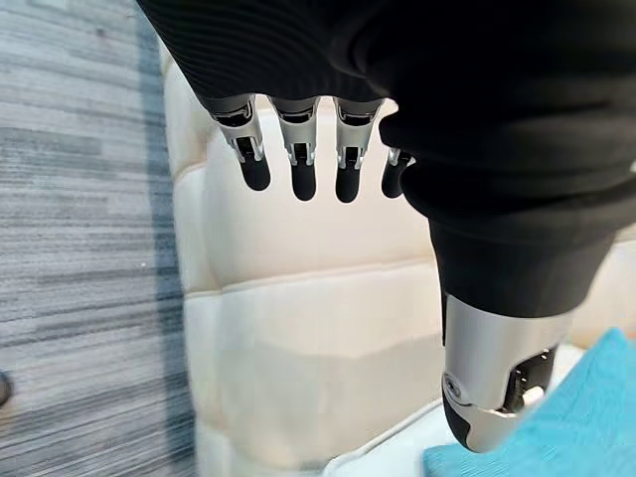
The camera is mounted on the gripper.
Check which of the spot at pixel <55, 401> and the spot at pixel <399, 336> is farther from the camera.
the spot at pixel <55, 401>
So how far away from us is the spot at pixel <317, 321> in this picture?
about 0.295 metres
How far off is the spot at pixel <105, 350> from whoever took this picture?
about 0.481 metres
